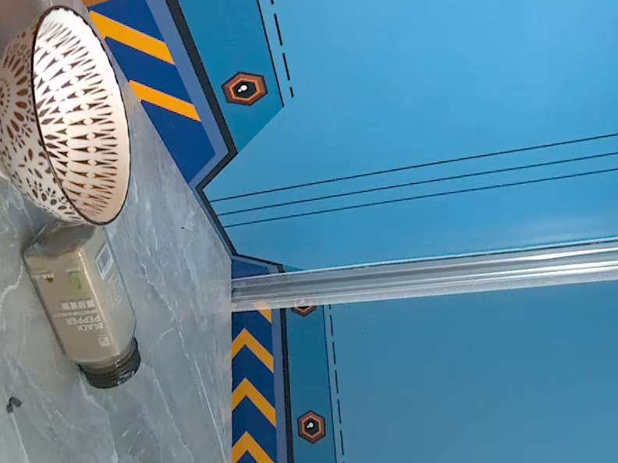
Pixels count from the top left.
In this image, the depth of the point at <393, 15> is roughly 0.489 metres.
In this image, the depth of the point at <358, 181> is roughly 0.704 metres.
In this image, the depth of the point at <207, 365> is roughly 0.659 metres.
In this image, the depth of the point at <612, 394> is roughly 0.838 metres.
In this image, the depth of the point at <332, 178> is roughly 0.694 metres.
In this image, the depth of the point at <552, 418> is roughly 0.830 metres.
